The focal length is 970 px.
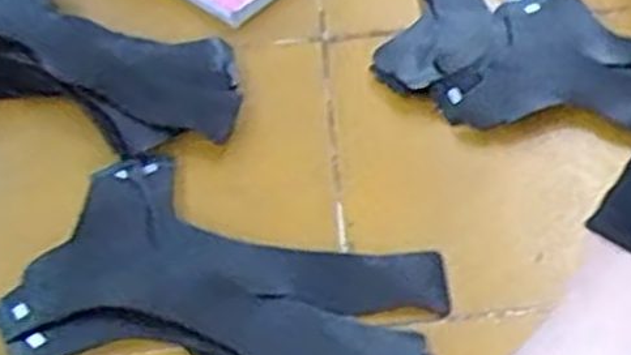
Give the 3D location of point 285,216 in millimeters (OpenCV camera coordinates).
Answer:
(-15, 19, 491)

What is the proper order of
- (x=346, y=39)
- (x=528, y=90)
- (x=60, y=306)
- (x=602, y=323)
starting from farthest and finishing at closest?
(x=346, y=39) > (x=528, y=90) > (x=60, y=306) > (x=602, y=323)

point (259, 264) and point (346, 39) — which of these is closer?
point (259, 264)

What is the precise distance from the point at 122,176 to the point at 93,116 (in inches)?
2.11

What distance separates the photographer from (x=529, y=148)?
0.511 meters

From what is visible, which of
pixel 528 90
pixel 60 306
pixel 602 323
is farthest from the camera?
pixel 528 90

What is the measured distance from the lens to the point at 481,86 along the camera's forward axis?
0.521 m

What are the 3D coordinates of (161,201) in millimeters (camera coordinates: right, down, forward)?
(-78, 12, 495)

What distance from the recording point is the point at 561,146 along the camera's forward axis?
50.8cm

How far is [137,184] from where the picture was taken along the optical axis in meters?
0.504

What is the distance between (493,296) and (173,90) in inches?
8.26

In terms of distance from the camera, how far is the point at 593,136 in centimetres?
50.7

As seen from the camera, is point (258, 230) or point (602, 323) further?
point (258, 230)

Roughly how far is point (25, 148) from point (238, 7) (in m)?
0.147

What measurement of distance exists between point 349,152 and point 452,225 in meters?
0.073

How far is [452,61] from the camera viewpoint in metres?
0.535

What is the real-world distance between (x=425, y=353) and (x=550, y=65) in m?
0.183

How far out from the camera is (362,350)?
1.436 feet

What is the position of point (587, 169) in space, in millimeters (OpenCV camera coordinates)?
(142, -4, 496)

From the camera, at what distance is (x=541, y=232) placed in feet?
1.559

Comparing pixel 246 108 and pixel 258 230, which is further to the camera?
pixel 246 108

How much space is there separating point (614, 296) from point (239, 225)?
0.734ft

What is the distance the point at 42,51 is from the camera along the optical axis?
1.831 ft
